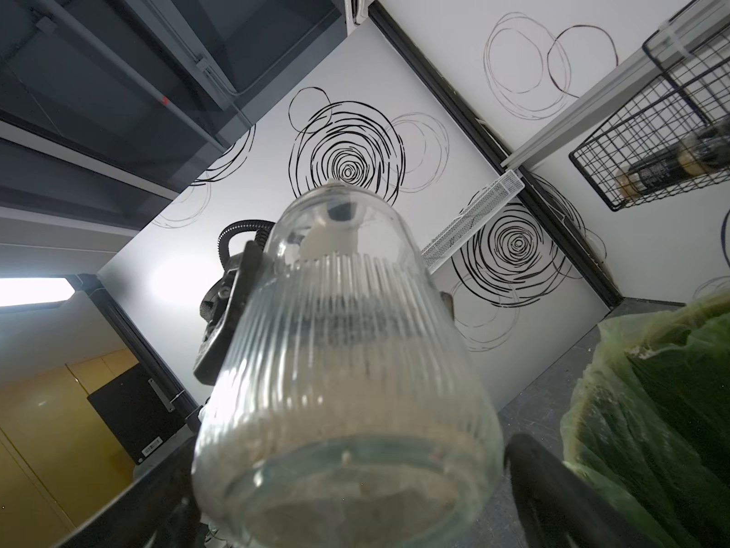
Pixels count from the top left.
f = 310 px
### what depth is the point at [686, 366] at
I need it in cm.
22.8

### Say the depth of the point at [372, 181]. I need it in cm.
82.5

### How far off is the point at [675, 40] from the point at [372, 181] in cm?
58.2

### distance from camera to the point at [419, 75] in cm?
81.4

